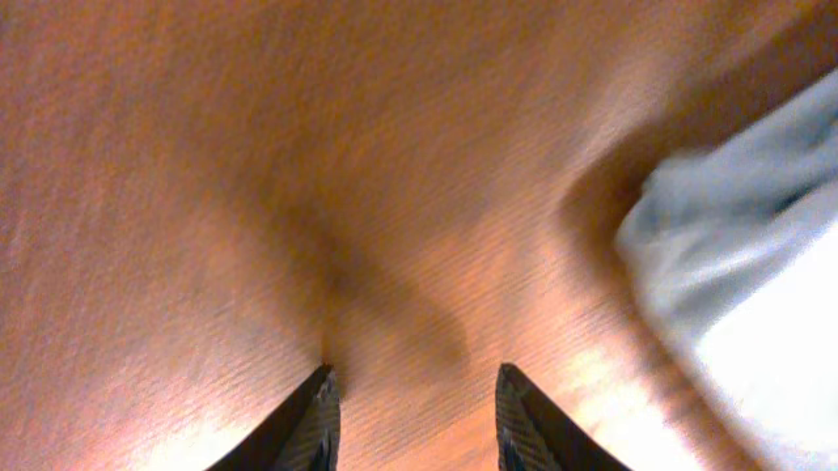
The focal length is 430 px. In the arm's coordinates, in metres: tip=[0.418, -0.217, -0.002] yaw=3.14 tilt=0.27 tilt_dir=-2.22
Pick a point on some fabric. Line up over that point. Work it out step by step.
Fabric: pixel (728, 233)
Going straight down, the gripper lands at: (413, 374)
Offset right in the picture ≈ 0.074 m
Offset up in the picture ≈ 0.033 m
Picture right, in the arm's axes = (cos(yaw), sin(yaw)) = (cos(3.14), sin(3.14)) = (-1.000, 0.002)
Picture up, in the arm's axes = (-sin(yaw), cos(yaw)) = (-0.002, -1.000)
Move = offset right × picture right + offset up × picture up = 0.074 × (-1.000, 0.002) + 0.033 × (-0.002, -1.000) = (-0.074, -0.033) m
Goal = tip + move = (0.418, -0.217) + (-0.074, -0.033) = (0.344, -0.250) m
Distance to move = √((-0.074)² + (-0.033)²) = 0.081 m
Lined up before moving (within 0.02 m)? 0.081 ≥ 0.02, so no
